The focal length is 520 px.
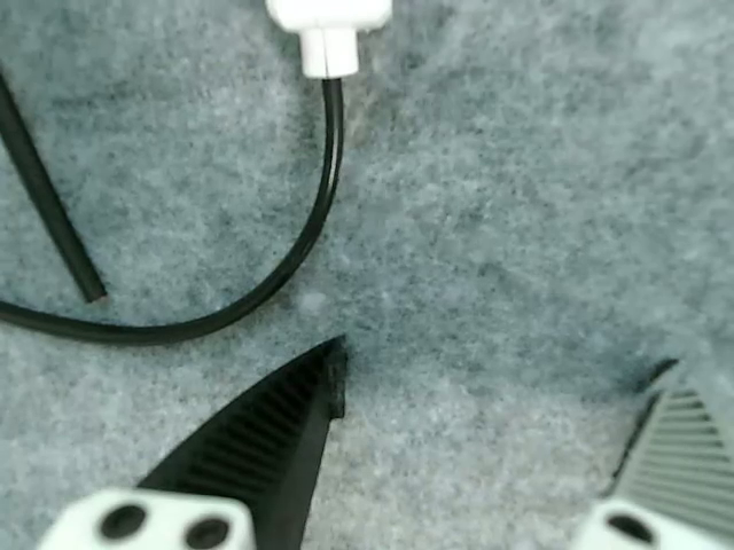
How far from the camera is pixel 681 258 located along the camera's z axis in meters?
0.10

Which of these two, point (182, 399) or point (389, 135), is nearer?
point (389, 135)

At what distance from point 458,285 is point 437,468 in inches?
1.69

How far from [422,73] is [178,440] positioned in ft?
0.32

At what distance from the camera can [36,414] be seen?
12.6 centimetres

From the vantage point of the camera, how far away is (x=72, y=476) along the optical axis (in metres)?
0.13

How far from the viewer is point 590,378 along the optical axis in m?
0.11

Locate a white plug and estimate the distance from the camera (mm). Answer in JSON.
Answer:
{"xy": [328, 18], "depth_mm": 76}

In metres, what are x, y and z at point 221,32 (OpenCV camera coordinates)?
(-0.027, -0.046, 0.099)

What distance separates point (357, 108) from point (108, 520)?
0.08m

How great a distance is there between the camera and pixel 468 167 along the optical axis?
0.10 meters

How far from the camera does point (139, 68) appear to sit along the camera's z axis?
102 mm

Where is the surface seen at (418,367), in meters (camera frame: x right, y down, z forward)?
(0.011, 0.020, 0.111)

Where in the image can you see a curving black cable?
[309, 228]

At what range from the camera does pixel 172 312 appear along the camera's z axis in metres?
0.12

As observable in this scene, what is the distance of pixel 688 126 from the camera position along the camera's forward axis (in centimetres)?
9.4

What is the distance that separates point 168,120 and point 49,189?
0.03 m

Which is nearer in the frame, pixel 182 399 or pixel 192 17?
pixel 192 17
